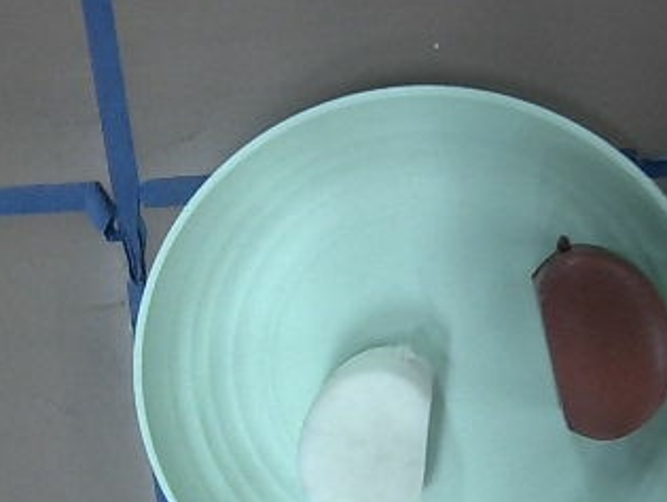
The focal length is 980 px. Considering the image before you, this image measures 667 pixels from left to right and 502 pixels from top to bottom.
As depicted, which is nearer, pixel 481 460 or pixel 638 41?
pixel 638 41

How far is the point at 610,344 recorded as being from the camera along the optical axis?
0.985ft

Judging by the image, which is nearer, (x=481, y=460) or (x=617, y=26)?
(x=617, y=26)

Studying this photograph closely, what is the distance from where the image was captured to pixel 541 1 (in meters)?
0.328

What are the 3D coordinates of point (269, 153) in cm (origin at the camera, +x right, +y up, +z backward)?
(-2.0, 3.1, -32.6)

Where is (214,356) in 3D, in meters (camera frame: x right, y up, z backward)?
(-0.042, -0.038, -0.354)

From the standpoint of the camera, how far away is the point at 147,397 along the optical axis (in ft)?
1.113

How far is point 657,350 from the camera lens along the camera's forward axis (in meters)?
0.299

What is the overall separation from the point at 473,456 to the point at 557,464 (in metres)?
0.031

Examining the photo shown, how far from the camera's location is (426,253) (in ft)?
1.121

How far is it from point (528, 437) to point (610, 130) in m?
0.111

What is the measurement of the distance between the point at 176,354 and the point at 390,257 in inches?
3.21

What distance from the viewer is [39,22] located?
0.354m

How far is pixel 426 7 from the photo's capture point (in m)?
0.334

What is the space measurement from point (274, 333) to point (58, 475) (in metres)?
0.102

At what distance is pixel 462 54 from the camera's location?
1.097 feet

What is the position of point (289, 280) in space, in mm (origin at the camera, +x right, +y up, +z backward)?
(-15, -11, -349)

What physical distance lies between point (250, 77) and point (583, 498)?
189 mm

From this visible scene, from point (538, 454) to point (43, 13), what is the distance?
228 mm

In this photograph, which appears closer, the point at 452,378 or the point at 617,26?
the point at 617,26

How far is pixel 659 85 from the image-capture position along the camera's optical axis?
326mm
